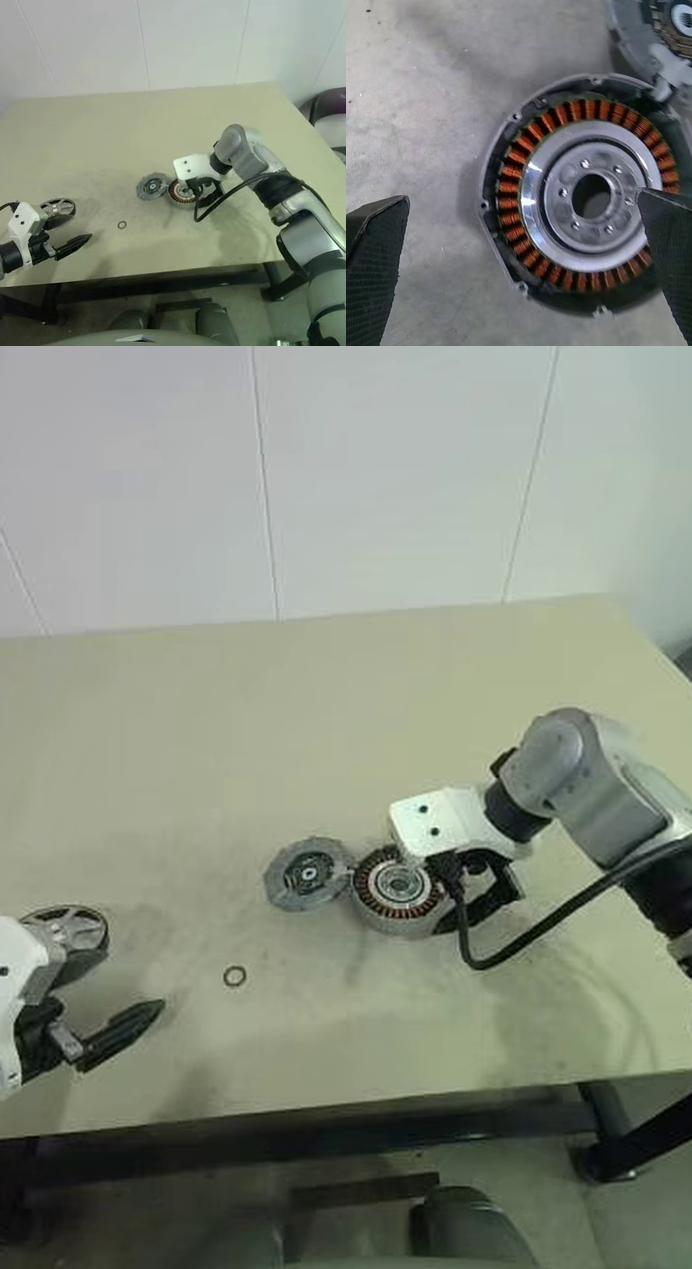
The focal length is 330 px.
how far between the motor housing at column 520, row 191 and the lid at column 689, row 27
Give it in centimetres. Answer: 10.6 centimetres
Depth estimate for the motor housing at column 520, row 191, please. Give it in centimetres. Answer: 12.7 centimetres
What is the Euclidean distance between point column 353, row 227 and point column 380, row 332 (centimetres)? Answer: 2.6 centimetres
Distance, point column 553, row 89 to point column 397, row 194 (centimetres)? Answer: 7.8 centimetres
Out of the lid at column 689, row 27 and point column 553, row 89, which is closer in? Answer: point column 553, row 89
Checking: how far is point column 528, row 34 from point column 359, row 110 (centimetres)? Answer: 8.2 centimetres
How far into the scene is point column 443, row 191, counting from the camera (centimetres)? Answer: 14.2 centimetres
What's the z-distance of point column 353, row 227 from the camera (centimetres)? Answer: 6.9 centimetres
